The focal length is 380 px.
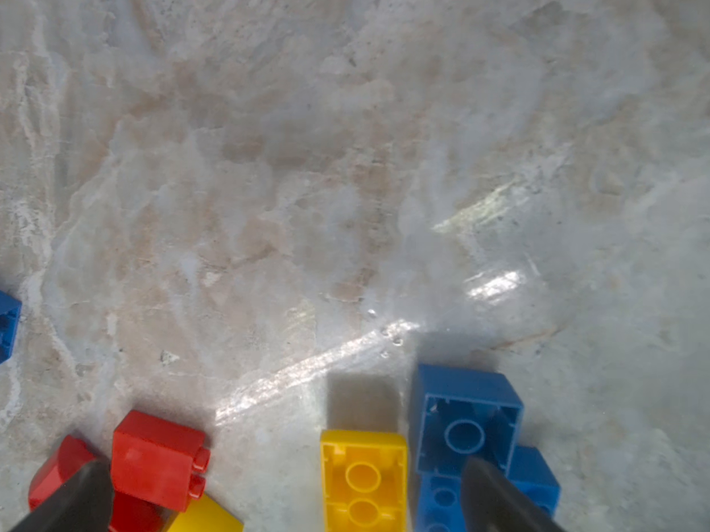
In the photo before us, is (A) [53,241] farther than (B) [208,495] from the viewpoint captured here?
No

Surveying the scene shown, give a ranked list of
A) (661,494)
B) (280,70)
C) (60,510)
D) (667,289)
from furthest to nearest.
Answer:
(661,494), (667,289), (280,70), (60,510)

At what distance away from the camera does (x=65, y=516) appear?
0.067 metres

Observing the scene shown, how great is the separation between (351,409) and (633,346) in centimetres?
10.5

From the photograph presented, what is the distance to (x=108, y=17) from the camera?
0.408 ft

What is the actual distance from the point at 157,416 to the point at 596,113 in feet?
0.673

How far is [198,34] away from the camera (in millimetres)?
127

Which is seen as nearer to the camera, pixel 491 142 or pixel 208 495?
pixel 491 142

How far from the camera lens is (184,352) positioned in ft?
0.524

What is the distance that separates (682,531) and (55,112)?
0.293m

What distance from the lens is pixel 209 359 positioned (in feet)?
0.527

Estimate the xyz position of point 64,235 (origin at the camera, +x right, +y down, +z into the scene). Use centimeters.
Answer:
(-12.5, -1.2, 14.6)

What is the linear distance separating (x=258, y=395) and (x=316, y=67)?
126mm

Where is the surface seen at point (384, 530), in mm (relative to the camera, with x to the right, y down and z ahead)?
(11, 100, 158)

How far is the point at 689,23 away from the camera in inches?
5.10

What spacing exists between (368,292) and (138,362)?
109mm

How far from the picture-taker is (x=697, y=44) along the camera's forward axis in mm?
131

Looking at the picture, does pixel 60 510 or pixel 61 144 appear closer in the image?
pixel 60 510

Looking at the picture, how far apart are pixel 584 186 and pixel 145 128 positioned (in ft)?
0.512

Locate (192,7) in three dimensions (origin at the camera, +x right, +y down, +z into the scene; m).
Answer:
(-0.056, -0.084, 0.124)

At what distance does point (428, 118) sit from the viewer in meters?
0.135

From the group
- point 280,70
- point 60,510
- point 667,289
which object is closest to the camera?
point 60,510

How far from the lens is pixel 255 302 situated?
0.153m
